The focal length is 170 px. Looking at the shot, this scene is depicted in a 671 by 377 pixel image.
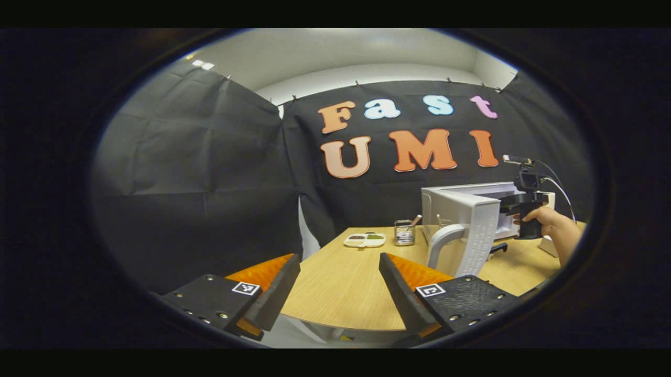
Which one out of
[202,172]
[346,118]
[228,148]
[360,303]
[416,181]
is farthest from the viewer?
[346,118]

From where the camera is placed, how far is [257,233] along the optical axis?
2.644 feet

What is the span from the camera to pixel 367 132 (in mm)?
1004

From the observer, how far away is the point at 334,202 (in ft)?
3.636

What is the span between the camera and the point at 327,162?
3.603ft

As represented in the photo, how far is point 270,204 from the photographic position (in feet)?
3.008

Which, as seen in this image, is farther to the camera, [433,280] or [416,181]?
[416,181]

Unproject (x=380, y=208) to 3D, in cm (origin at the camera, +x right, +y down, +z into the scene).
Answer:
(28.2, 11.5, 100.0)

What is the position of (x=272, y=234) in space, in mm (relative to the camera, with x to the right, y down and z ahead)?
(-369, 285, 907)

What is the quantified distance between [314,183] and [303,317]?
1.034 metres

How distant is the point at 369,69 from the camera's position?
135.6 centimetres

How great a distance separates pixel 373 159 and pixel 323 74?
60.58 inches

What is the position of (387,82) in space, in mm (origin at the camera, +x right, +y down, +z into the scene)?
(416, -994, 1023)

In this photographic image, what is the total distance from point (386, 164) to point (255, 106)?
3.628ft

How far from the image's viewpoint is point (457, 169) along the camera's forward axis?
798 millimetres

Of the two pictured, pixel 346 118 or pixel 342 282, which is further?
pixel 346 118

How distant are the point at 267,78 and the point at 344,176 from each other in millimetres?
2064

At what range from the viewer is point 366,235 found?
72.5cm

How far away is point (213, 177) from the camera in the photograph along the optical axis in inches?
24.46

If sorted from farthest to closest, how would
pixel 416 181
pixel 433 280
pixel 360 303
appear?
pixel 416 181 → pixel 360 303 → pixel 433 280

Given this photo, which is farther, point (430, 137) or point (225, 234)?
point (430, 137)

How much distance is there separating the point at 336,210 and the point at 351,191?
186 millimetres

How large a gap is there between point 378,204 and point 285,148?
86.5cm
